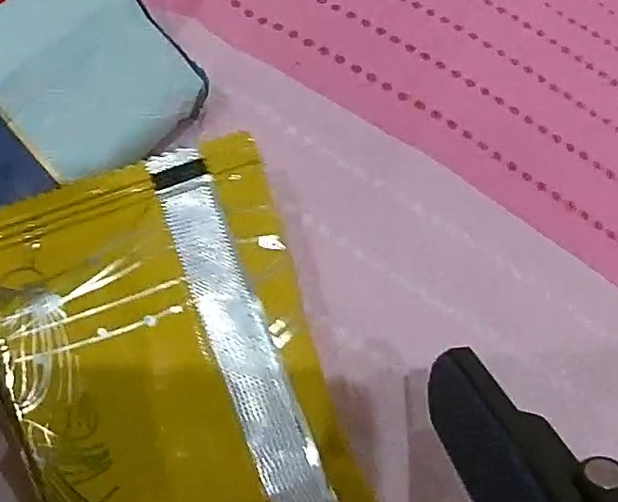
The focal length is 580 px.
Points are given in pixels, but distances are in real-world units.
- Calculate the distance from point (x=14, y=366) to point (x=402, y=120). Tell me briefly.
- Roughly 0.12 m.
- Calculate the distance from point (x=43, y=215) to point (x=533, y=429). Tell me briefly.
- Roughly 0.10 m.
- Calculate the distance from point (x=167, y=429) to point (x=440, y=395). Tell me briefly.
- Roughly 0.05 m.
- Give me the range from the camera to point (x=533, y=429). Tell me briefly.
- The depth is 0.09 m.
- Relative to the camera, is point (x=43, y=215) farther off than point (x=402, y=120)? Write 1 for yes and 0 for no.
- 0
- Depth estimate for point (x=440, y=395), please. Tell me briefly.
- Depth: 0.11 m.
